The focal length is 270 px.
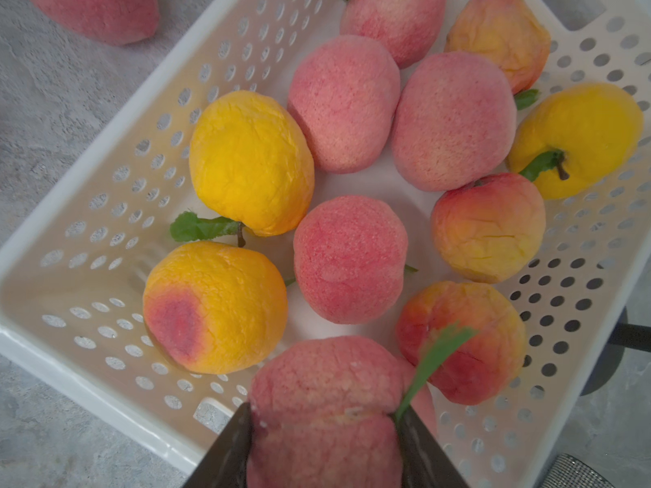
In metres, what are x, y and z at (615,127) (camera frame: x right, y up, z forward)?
(0.184, 0.068, 0.179)

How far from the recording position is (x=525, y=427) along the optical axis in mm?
151

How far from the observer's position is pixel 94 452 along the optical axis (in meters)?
0.17

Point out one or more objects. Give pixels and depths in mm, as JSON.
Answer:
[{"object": "held peach", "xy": [325, 406], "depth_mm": 78}]

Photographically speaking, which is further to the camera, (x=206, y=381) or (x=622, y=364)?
(x=622, y=364)

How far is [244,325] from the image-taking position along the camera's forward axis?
0.13m

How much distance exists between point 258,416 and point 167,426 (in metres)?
0.06

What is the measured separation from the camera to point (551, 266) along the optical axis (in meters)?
0.20

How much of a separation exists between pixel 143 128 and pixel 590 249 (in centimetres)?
27.1

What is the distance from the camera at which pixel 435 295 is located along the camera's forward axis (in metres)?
0.17

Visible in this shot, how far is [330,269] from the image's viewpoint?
144 mm

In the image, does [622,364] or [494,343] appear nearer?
[494,343]

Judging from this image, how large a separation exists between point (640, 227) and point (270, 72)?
0.25m

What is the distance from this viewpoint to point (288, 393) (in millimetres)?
80

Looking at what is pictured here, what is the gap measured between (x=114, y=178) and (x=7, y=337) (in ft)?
0.23

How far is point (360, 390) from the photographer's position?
81mm

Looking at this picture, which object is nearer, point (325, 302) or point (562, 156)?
point (325, 302)

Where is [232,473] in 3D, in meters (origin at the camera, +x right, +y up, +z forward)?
(-0.024, -0.056, 0.068)
